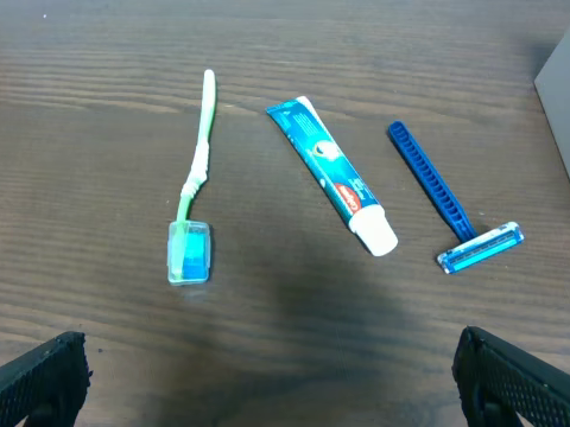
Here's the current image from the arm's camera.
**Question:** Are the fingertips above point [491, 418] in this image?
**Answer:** yes

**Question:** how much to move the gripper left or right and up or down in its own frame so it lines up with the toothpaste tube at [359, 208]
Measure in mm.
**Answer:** right by 56; down by 22

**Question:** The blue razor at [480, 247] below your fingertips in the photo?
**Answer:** no

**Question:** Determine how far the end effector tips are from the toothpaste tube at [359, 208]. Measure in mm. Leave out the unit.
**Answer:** 143

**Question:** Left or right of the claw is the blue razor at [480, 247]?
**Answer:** right

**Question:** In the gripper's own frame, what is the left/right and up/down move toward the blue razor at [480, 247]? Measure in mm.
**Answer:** right by 122; down by 39

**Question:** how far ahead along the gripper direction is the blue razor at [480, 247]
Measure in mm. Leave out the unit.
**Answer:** 114

